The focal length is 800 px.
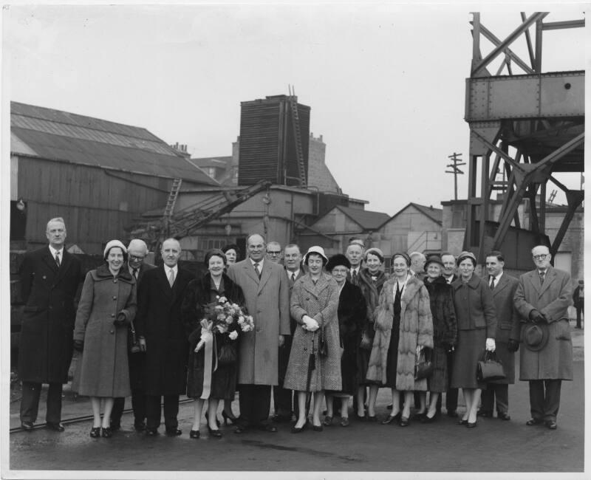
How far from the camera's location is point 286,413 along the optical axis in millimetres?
9664

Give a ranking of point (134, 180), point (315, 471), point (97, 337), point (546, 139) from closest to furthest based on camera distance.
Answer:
point (315, 471), point (97, 337), point (546, 139), point (134, 180)

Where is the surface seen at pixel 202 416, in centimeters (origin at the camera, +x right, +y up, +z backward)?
(-118, -225, -1014)

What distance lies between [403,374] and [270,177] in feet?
134

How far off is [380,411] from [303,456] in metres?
3.05

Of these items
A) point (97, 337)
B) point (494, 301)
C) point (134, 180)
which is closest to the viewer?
point (97, 337)

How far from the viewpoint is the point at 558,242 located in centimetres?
2291

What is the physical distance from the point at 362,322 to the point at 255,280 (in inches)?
56.7

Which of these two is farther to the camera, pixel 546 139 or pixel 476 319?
pixel 546 139

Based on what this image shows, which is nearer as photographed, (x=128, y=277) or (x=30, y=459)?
(x=30, y=459)

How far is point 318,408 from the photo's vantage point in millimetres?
9141

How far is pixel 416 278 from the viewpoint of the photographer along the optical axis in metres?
9.86

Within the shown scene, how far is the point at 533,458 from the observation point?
7871 millimetres

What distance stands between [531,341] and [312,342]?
277 centimetres

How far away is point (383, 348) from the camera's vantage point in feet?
31.6

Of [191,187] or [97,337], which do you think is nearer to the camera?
[97,337]

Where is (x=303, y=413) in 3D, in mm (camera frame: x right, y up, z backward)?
(88, -1973, -9031)

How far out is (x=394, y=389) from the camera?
977cm

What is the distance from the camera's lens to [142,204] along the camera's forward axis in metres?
47.8

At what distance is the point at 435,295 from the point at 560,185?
15044mm

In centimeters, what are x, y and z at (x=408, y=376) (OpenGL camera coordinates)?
(135, -164, -951)

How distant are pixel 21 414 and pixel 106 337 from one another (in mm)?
1263

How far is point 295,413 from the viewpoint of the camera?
986 centimetres
